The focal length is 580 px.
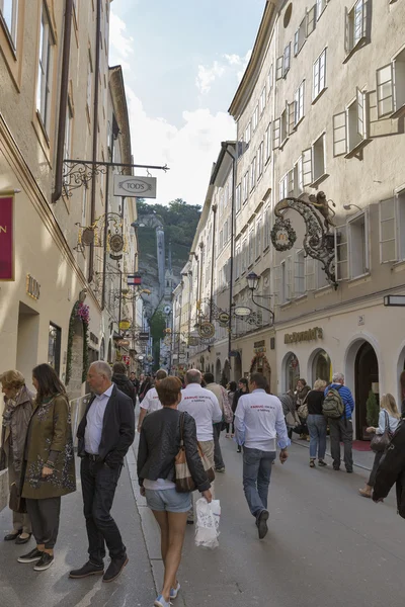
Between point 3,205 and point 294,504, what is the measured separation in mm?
5727

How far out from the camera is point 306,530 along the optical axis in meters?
6.98

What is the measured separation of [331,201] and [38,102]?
37.1 ft

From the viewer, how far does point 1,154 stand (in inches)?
295

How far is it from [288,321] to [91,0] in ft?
45.3

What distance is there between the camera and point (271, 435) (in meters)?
7.12

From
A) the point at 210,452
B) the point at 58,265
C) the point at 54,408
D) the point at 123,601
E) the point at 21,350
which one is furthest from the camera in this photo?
the point at 58,265

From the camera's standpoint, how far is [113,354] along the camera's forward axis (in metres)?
38.2

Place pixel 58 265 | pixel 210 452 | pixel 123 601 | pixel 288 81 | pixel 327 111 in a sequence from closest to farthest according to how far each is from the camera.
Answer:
pixel 123 601
pixel 210 452
pixel 58 265
pixel 327 111
pixel 288 81

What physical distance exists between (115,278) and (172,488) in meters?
33.8

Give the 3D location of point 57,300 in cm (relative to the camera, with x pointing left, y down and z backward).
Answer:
(335, -6, -1337)

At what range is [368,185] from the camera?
16516mm

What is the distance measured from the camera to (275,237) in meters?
18.9

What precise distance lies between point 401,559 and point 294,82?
23.0 m

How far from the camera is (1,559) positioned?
5.46m

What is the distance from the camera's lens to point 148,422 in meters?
4.73

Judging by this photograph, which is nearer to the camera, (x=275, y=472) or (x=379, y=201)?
(x=275, y=472)

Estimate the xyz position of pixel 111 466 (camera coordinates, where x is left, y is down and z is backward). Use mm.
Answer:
(785, 1416, -5023)

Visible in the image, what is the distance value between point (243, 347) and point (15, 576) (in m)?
29.8

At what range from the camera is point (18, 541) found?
5980 mm

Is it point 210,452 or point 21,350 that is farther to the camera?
point 21,350

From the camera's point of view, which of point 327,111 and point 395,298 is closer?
point 395,298

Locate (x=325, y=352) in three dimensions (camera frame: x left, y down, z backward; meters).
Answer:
(-4.27, 1.70, -20.11)
